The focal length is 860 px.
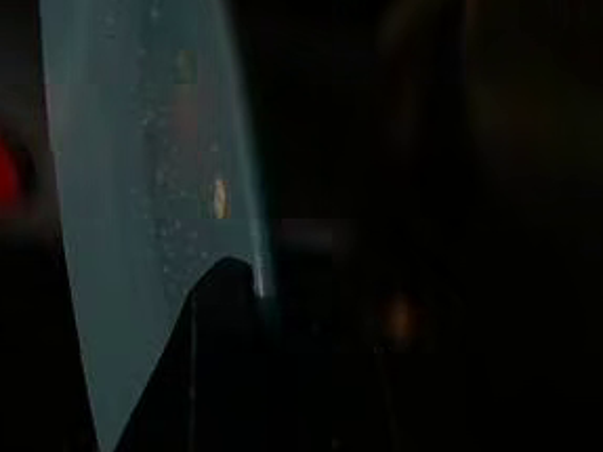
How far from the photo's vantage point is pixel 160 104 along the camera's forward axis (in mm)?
175

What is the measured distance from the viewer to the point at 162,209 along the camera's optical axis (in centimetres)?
18.5

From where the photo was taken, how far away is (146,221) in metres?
0.197

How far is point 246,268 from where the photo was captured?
3.82 inches

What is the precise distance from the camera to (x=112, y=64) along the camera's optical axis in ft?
0.656

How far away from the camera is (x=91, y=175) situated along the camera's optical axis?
227mm

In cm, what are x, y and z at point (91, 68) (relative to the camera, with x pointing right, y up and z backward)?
(-5.4, 4.1, -21.3)

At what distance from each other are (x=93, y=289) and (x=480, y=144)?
0.163m

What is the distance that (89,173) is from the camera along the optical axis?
0.751 ft

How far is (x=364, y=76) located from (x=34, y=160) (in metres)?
0.134

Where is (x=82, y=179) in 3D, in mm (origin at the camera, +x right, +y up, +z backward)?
(-62, 13, -234)

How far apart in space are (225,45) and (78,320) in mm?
176

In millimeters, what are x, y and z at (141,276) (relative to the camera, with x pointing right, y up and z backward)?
(-39, -12, -202)

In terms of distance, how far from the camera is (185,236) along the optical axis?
171 mm

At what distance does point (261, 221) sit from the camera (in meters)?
0.094
